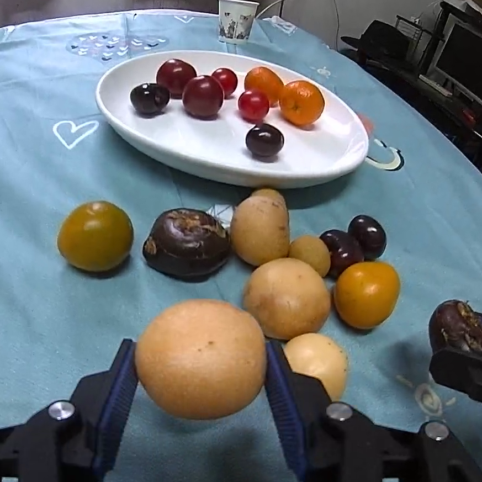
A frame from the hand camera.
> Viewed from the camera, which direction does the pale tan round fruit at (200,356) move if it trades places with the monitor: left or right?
right
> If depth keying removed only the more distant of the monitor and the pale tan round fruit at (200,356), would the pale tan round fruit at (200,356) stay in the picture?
yes
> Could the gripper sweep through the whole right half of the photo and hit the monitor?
yes
